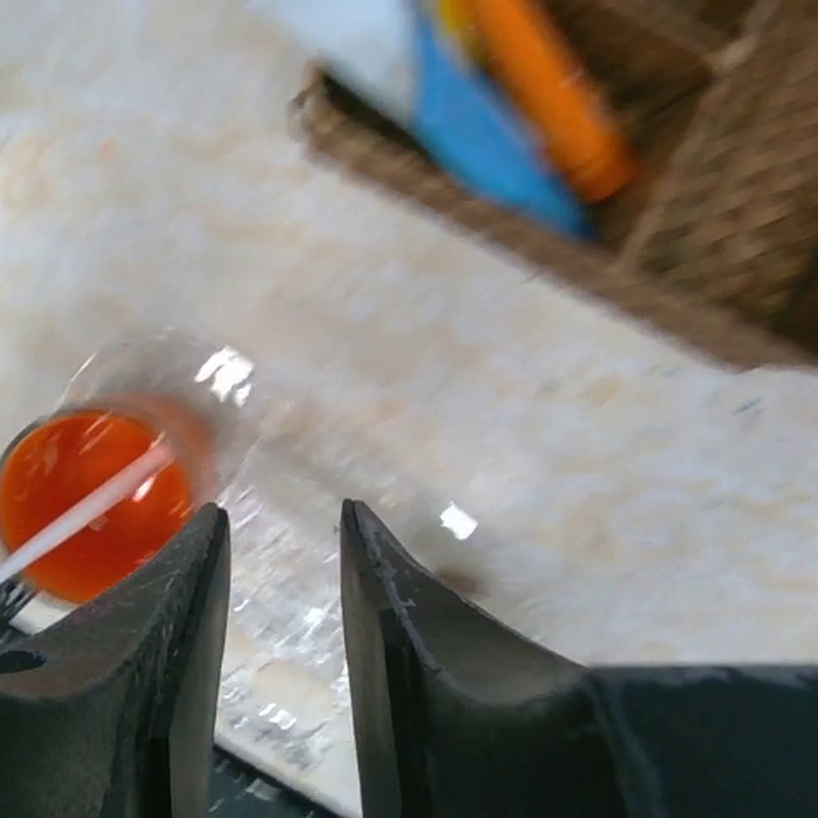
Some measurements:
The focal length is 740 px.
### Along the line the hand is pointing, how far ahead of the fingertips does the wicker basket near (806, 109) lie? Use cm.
27.1 centimeters

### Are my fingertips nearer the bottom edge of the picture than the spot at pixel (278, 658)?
No

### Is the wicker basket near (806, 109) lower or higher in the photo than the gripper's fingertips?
Higher

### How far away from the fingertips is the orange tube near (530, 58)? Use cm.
25.3 centimeters

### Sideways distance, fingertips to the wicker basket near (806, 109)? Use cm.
Right: 25.7 centimeters

